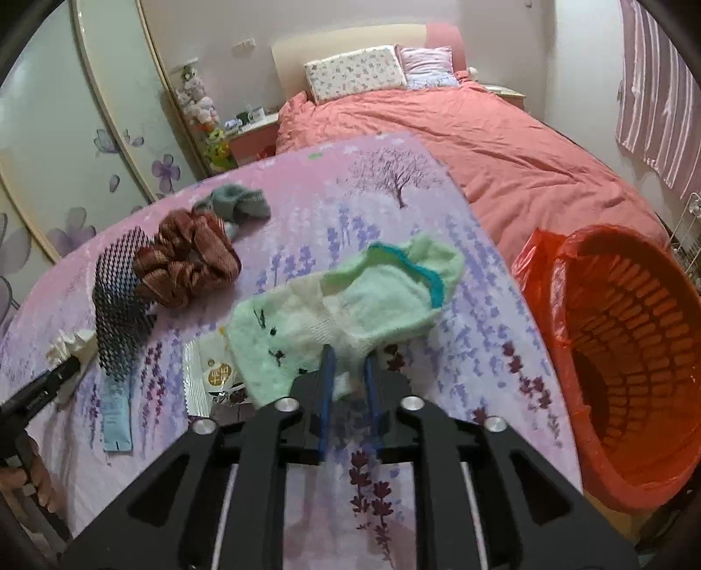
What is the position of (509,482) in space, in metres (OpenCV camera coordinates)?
(0.036, 0.045, 0.041)

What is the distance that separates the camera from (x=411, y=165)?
0.277 meters

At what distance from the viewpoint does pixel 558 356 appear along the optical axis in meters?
0.131

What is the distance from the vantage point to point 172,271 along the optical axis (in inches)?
6.97

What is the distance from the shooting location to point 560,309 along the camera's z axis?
14.8 centimetres

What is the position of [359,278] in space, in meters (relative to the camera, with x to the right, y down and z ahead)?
(0.004, -0.004, 0.138)

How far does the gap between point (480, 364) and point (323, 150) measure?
33.1cm

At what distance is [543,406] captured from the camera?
0.109 metres

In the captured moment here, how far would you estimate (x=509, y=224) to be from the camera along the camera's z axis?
539 millimetres

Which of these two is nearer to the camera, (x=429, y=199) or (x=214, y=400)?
(x=214, y=400)

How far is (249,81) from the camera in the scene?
60.86 inches

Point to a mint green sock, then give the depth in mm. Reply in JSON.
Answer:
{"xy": [346, 307], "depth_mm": 128}

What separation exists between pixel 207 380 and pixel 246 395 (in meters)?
0.028

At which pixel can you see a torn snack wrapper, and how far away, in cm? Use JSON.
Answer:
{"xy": [215, 377], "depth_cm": 12.9}

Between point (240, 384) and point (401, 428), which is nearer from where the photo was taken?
point (401, 428)

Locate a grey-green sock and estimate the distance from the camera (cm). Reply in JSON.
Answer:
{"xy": [239, 204], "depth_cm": 23.8}

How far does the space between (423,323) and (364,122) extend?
1304mm

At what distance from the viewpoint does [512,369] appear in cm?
12.7

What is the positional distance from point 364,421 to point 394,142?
1.093 feet

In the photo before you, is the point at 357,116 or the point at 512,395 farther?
the point at 357,116

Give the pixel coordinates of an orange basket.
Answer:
[635,351]
